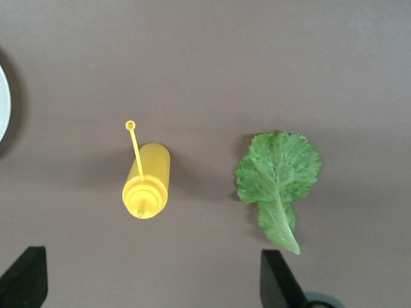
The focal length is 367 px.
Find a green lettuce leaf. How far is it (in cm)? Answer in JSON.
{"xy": [278, 169], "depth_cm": 50.3}
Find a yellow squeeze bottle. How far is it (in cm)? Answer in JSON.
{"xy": [145, 183], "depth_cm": 37.6}
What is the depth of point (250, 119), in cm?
50.8
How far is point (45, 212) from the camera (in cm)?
53.3
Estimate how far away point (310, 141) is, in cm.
51.4
